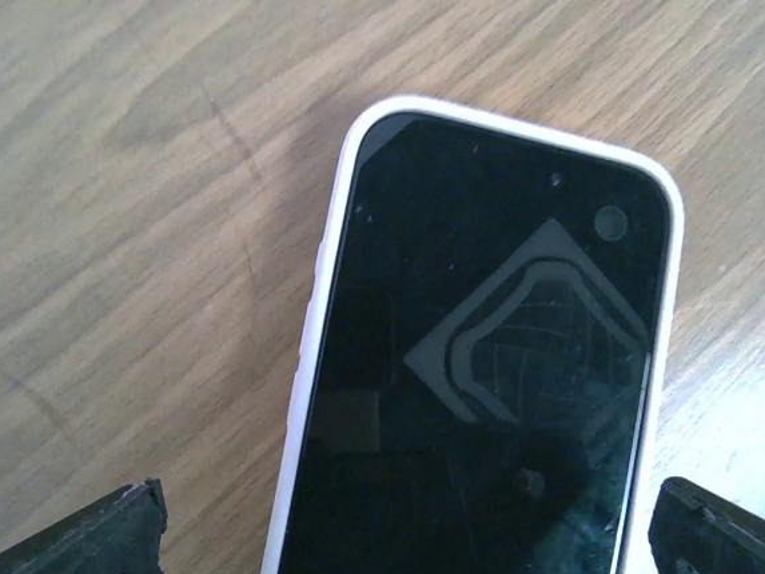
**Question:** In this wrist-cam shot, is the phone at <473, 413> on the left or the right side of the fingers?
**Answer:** right

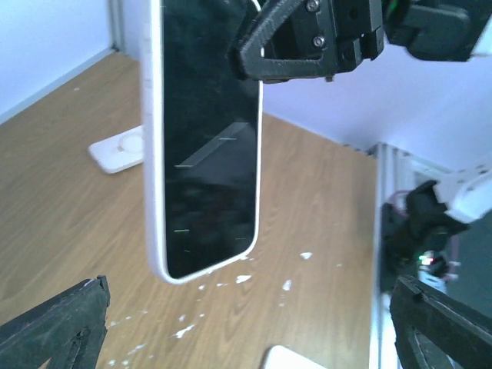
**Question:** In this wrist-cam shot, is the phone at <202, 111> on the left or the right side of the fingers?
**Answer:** left

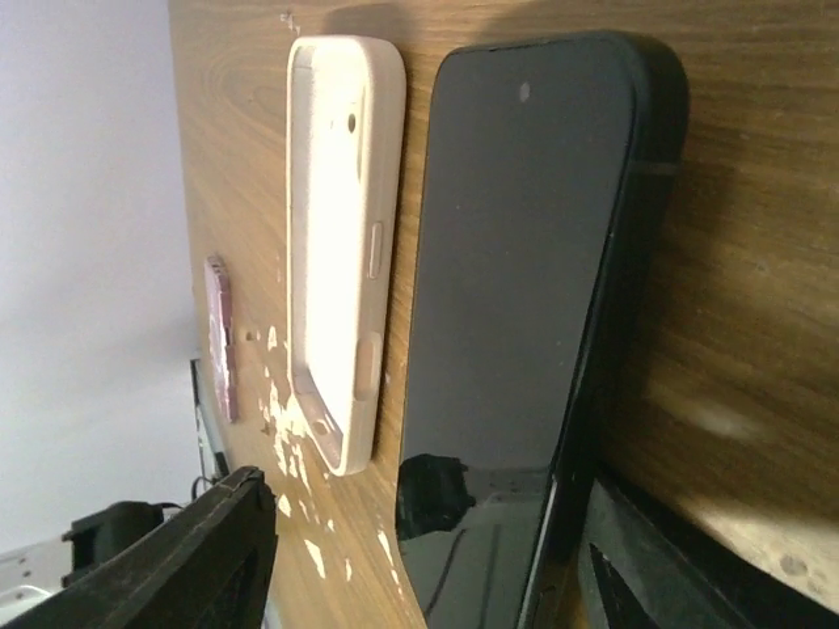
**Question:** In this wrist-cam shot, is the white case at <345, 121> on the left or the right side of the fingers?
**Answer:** left

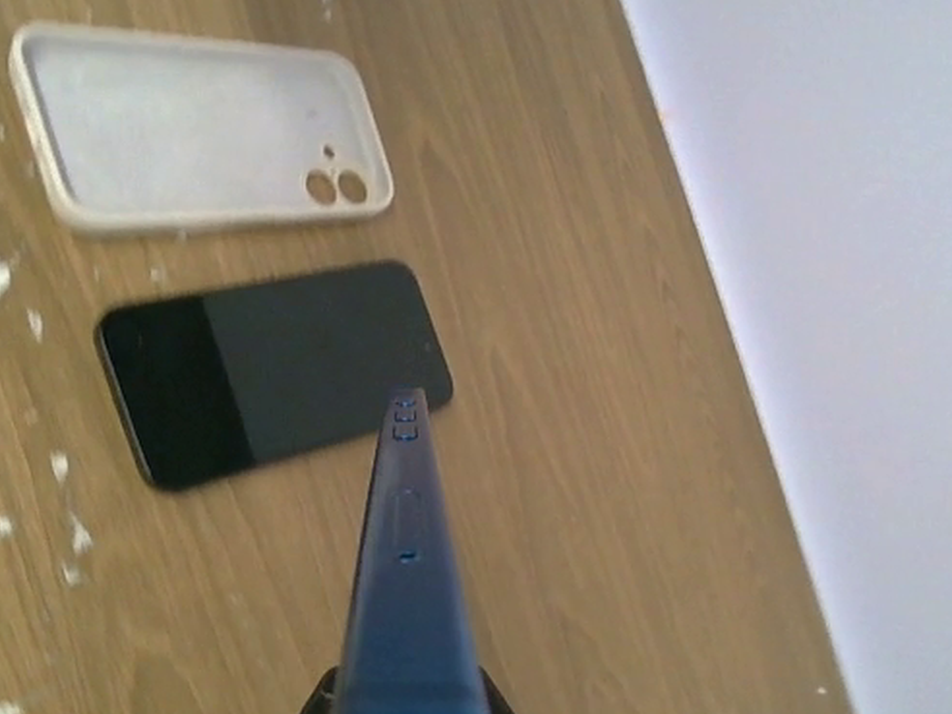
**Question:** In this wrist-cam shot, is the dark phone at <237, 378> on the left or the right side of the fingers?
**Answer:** left

